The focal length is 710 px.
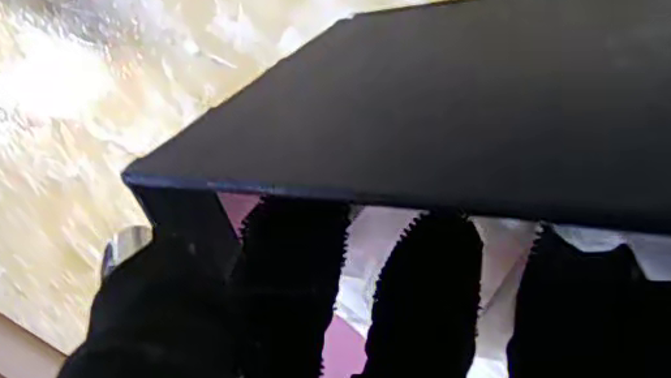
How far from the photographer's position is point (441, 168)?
10.2cm

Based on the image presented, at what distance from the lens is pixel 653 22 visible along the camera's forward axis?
0.12 meters

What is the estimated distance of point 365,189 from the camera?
0.10m

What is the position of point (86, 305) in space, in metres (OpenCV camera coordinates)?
(-0.178, 0.084, 0.496)

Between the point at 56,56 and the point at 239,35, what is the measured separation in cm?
12.6

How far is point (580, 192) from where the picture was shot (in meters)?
0.09

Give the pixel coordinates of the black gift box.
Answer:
(649, 91)

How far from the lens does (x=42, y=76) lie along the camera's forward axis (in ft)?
1.09

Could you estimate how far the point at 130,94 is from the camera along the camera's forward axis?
0.29 metres

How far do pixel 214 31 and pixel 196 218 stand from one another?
102 millimetres

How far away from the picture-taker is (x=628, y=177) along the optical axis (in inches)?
3.40

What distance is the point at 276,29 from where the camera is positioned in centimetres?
21.2

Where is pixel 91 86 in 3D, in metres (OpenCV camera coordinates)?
(-0.105, -0.043, 0.307)
